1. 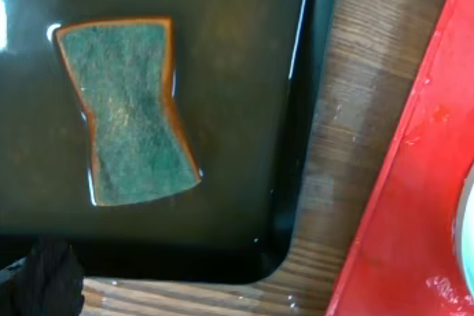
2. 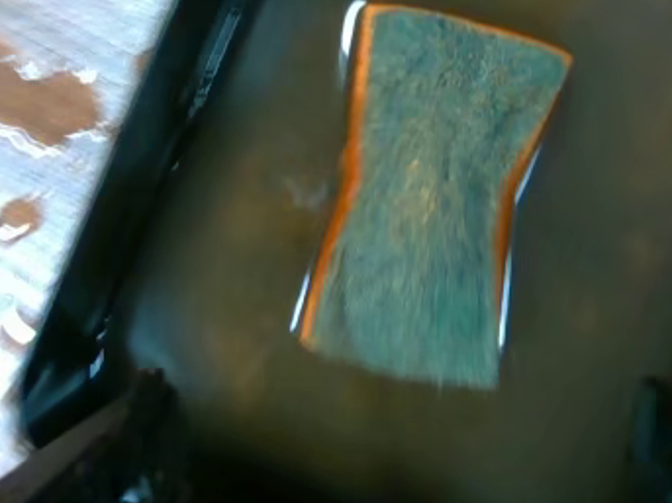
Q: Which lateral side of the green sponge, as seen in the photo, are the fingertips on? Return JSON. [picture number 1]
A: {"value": "right"}
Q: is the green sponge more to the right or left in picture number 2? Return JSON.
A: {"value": "right"}
